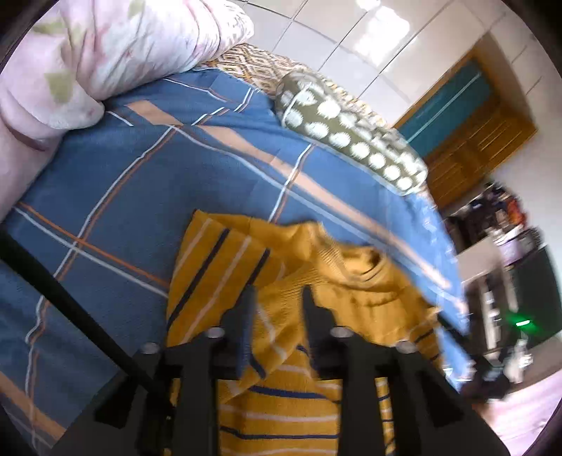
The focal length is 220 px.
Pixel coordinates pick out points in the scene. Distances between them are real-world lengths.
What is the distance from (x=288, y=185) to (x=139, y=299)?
0.28 m

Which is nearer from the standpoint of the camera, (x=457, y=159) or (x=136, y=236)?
(x=136, y=236)

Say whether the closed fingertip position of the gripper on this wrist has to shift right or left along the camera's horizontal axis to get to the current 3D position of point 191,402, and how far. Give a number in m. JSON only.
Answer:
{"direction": "left", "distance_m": 0.028}

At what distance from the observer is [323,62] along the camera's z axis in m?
1.35

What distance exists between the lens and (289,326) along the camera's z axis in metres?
0.19

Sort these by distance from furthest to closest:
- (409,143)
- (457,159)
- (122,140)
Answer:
(409,143) > (457,159) > (122,140)

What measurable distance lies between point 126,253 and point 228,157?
21.0 centimetres

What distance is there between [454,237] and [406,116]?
5.153 feet

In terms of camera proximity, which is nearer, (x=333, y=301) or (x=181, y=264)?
(x=181, y=264)

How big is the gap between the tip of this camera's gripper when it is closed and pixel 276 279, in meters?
0.09

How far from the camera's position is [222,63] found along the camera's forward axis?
1.807 feet

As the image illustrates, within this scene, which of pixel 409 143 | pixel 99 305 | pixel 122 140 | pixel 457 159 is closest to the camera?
pixel 99 305

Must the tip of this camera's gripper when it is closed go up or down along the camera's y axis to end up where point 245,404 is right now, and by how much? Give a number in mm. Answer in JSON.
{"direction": "down", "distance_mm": 109}

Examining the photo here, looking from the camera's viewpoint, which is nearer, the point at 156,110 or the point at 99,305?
the point at 99,305

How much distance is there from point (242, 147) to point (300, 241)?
0.19 meters

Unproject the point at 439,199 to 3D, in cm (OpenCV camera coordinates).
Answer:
(200.0, -45.8, 214.4)

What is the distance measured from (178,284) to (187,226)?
7.9 centimetres

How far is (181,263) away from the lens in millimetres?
205

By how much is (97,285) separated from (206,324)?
12.4 centimetres

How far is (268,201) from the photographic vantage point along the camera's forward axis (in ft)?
1.07

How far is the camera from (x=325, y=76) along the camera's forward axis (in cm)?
146.0

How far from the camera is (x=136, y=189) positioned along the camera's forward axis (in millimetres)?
227

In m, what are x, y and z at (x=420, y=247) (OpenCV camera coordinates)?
(0.383, 0.032, 0.501)

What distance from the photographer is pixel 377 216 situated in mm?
452

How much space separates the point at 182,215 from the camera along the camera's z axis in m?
0.25

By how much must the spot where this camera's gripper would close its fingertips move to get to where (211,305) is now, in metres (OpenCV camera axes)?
(-0.063, 0.030, 0.057)

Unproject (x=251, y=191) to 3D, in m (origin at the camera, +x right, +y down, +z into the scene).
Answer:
(-0.042, -0.066, 0.317)
